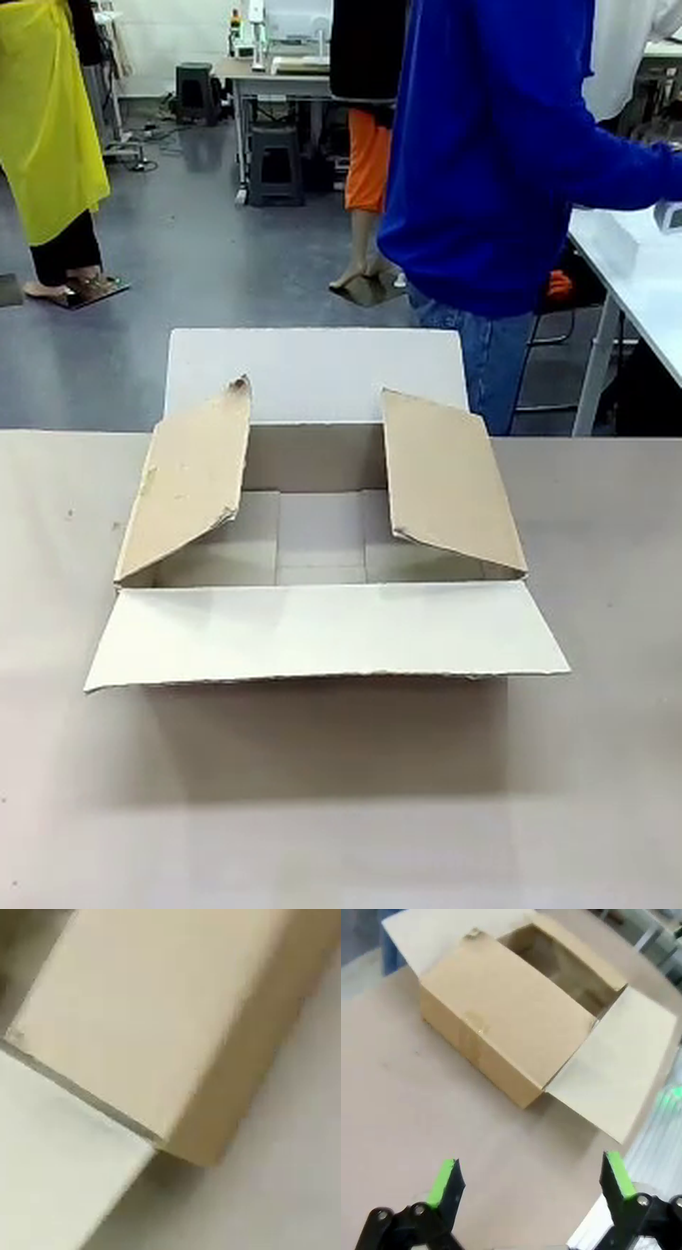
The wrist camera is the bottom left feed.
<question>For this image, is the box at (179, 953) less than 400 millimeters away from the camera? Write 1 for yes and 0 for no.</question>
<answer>1</answer>
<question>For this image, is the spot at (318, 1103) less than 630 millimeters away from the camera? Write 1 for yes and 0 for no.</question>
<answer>1</answer>
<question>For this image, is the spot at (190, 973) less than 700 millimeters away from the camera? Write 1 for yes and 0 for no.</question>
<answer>1</answer>
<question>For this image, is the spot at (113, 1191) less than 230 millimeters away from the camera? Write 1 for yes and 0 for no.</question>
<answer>0</answer>
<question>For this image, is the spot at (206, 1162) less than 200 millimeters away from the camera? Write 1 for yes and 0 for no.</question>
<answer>0</answer>
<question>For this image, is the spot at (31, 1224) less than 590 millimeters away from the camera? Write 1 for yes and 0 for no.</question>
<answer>1</answer>
